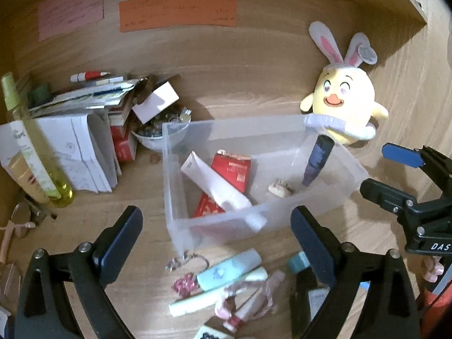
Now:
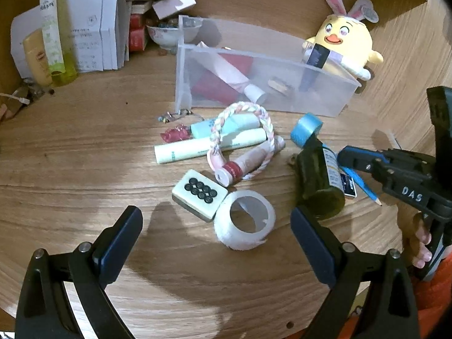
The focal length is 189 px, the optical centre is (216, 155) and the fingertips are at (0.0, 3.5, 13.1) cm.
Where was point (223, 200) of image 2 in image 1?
out of view
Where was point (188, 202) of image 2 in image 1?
out of view
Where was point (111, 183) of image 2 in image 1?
[138, 330]
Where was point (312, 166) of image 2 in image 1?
[305, 309]
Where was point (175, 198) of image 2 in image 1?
out of view
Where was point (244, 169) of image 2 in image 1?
[247, 319]
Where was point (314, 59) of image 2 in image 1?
[317, 156]
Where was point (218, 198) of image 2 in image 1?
out of view
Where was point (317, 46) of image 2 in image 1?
[320, 141]
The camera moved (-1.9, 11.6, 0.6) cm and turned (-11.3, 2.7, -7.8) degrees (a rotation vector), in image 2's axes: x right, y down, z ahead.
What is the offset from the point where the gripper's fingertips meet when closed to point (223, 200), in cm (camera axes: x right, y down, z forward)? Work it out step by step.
Same point in image 1: out of view, so can't triangulate
Depth by eye ≈ 13.0 cm
Right of the camera = (x - centre x) * depth / focal length = (223 - 216) * 13.0 / 189 = 0.5 cm
Down from the camera = (y - centre y) * depth / focal length = (200 - 155) * 13.0 / 189 = 3.1 cm
Offset = (right, down, depth) - fingertips = (0.5, 3.1, 13.0) - (0.0, 3.5, 13.1) = (0.5, -0.4, -0.1) cm
If I closed now, would that point be between the fingertips? yes
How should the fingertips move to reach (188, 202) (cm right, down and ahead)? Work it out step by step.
Same point in image 1: out of view, so can't triangulate
Depth by eye ≈ 12.5 cm
Right of the camera ≈ -2.0 cm
Down from the camera ≈ 3.2 cm
Offset = (right, down, depth) - fingertips = (-2.0, 3.2, 12.5) - (0.0, 3.5, 13.1) = (-2.0, -0.3, -0.6) cm
If I closed now, would that point be between the fingertips? yes
